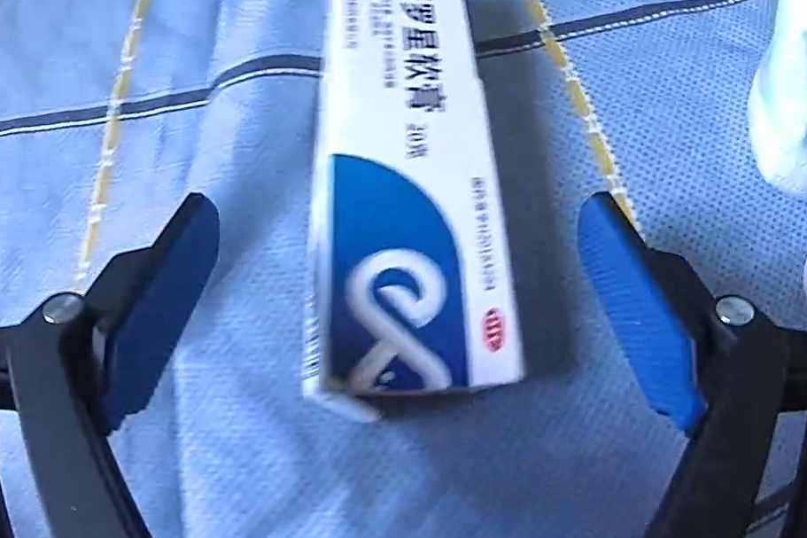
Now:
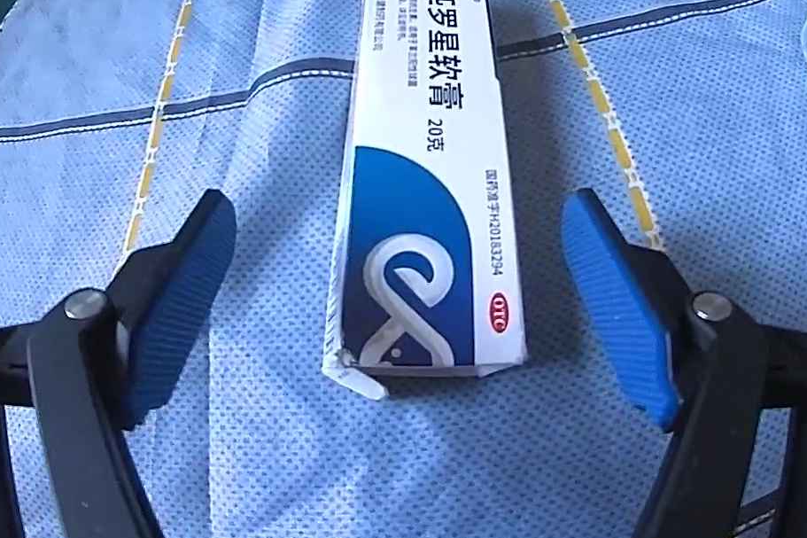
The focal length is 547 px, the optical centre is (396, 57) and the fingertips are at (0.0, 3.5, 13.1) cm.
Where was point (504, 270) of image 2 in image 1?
[497, 285]
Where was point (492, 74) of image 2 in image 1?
[473, 75]
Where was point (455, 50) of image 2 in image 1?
[434, 49]
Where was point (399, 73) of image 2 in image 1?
[375, 73]
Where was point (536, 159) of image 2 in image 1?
[516, 164]
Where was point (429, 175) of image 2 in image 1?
[412, 184]
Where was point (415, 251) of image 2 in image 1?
[403, 267]
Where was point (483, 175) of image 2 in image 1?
[469, 184]
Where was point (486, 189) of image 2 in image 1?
[473, 198]
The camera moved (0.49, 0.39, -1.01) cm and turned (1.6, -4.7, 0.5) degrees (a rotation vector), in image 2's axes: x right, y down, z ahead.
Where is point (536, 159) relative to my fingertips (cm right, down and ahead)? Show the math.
Match in image 1: (516, 164)
Lens distortion: small
With the camera's turn undone = (516, 164) rotated by (-1.6, 4.7, -0.5) degrees = (566, 181)
Shift in x = 566 - 536 = 30 px
Pixels from centre = 566 - 396 = 170 px
Depth = (focal length * move right - pixels from centre * move ahead) / shift = (547 * 0.49 - 170 * (-1.01)) / 30 = (268.03 - (-171.7)) / 30 = 439.73 / 30 = 14.7 cm
Right of the camera = (x - centre x) * depth / focal length = (536 - 396) * 14.7 / 547 = 3.8 cm
Down from the camera = (y - centre y) * depth / focal length = (159 - 57) * 14.7 / 547 = 2.7 cm
From the fingertips = (right, down, depth) - fingertips = (3.8, 2.7, 14.7) - (0.0, 3.5, 13.1) = (3.8, -0.8, 1.6) cm
Between the fingers? no
